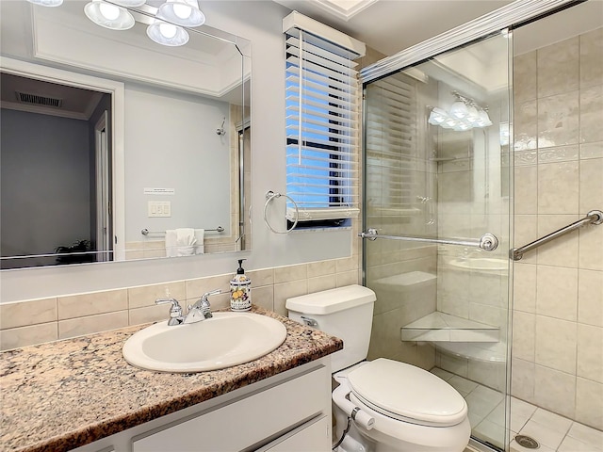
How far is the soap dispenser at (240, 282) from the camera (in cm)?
135.2
